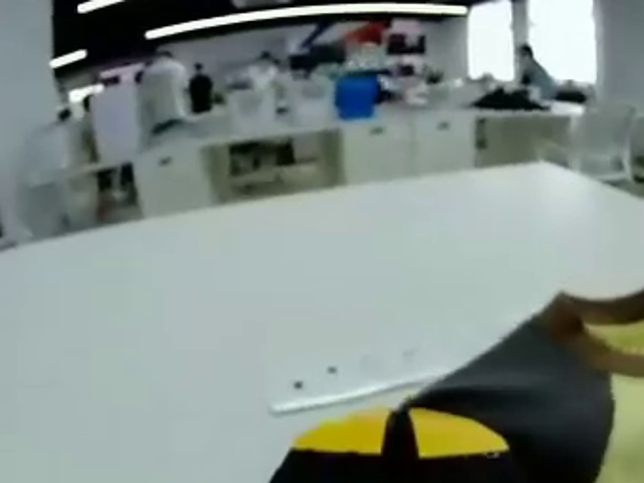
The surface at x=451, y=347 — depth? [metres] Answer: Roughly 0.34 metres
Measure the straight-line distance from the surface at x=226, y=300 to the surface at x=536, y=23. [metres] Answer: Roughly 5.92 metres
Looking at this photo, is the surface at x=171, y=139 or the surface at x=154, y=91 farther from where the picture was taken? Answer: The surface at x=154, y=91
